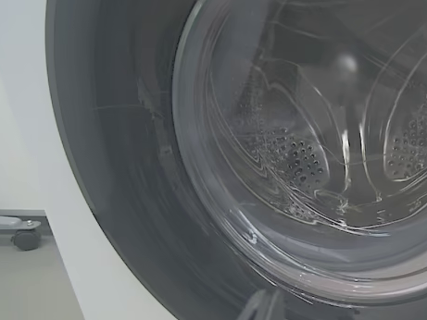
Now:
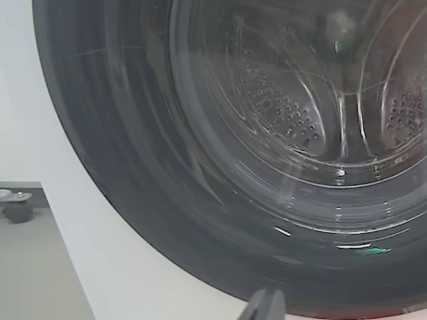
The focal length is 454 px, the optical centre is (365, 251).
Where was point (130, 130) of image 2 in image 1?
[136, 178]
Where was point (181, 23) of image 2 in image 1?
[188, 76]
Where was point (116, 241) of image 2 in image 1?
[120, 282]
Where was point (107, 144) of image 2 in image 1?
[114, 192]
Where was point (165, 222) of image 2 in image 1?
[168, 266]
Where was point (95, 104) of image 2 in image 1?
[104, 155]
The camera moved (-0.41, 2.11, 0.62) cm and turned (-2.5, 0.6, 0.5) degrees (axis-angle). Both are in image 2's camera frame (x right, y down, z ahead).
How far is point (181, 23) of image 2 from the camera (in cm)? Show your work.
In image 1: (188, 76)
Lens distortion: too large to triangulate
Estimated depth ≈ 32.8 cm
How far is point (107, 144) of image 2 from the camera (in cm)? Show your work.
In image 1: (114, 192)
Lens distortion: small
With the camera's turn undone = (114, 192) rotated by (2.5, -0.6, -0.5) degrees = (105, 174)
Disparity in y = 174 − 144 = 30 px
Pixels from centre = 174 − 251 = -77 px
Depth = (focal length × move down − pixels from centre × move ahead) ÷ disparity = (454 × 2.11 − (-77) × 0.62) ÷ 30 = (957.94 − (-47.74)) ÷ 30 = 1005.68 ÷ 30 = 33.5 cm
